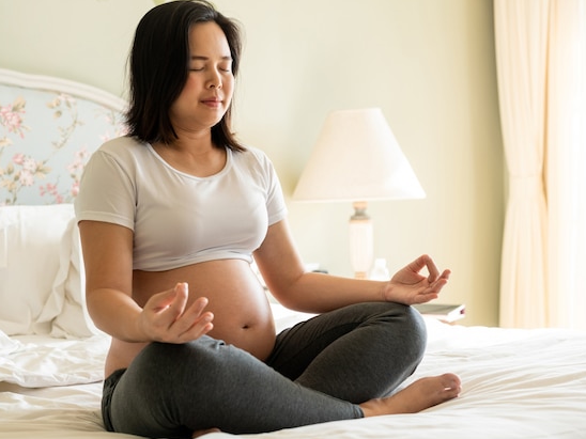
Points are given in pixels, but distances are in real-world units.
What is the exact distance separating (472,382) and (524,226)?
2.94m

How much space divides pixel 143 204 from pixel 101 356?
54cm

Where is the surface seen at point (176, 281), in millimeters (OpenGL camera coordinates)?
(-209, -112, -1618)

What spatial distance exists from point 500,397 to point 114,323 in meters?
0.63

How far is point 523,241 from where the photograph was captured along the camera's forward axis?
4.46 m

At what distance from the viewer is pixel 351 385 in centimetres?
151

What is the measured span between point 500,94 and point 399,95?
64 centimetres

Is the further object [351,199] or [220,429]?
[351,199]

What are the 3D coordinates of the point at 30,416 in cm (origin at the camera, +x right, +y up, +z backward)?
(-44, -33, -151)

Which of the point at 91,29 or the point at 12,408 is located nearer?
the point at 12,408

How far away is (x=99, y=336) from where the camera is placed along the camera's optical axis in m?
2.33

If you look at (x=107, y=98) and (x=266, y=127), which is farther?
(x=266, y=127)

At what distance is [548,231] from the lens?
4.41 meters

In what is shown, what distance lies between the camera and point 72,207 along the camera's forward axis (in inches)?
105

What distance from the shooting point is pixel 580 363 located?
1685 millimetres

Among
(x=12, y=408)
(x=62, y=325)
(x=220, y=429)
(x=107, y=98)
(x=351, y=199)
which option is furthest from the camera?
(x=351, y=199)

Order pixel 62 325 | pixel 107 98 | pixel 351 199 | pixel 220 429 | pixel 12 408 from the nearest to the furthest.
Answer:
pixel 220 429, pixel 12 408, pixel 62 325, pixel 107 98, pixel 351 199

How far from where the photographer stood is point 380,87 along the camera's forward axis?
13.4ft

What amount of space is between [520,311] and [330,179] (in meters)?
1.56

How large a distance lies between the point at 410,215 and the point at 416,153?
296 millimetres

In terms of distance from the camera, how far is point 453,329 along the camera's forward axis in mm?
2424

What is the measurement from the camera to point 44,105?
2.73m

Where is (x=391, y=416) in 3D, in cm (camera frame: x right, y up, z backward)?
(15, -30, -137)
